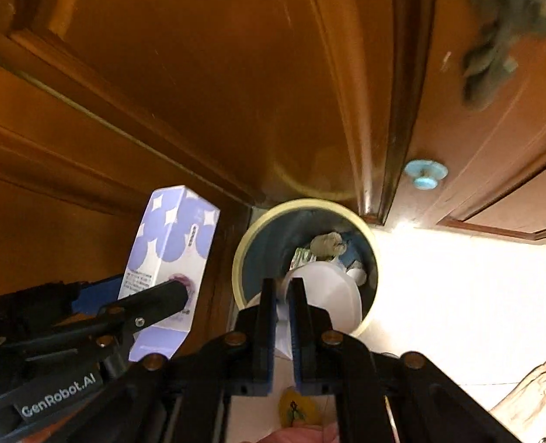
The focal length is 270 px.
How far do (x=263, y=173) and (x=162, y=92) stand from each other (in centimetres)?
19.8

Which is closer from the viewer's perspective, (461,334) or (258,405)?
(461,334)

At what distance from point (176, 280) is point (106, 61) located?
0.159 m

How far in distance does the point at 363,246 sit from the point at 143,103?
39.6cm

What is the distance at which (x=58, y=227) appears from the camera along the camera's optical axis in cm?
22.2

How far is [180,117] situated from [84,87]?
102mm

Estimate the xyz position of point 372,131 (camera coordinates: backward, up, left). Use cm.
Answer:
(-17.4, 6.4, -7.1)

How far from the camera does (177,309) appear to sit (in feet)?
0.466

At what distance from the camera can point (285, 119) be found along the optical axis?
0.629ft

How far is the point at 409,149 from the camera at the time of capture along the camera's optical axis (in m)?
0.167

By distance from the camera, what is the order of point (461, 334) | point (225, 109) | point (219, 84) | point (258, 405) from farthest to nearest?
point (258, 405) > point (461, 334) > point (225, 109) > point (219, 84)

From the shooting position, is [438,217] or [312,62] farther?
[438,217]

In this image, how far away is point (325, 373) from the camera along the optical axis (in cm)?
6.9

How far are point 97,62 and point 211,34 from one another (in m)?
0.101

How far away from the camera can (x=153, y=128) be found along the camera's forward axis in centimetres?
26.3

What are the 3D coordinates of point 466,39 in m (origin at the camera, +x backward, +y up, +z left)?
(-0.061, 0.067, -0.071)

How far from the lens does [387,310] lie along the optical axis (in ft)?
1.746

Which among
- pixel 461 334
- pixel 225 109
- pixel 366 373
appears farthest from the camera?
pixel 461 334

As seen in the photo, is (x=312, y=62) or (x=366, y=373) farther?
(x=312, y=62)

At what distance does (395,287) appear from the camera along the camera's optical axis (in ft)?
1.756

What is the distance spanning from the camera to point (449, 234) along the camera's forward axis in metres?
0.506

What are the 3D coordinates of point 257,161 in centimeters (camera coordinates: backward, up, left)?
(-31.3, 7.1, 1.9)

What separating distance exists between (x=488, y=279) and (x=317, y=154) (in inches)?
21.27
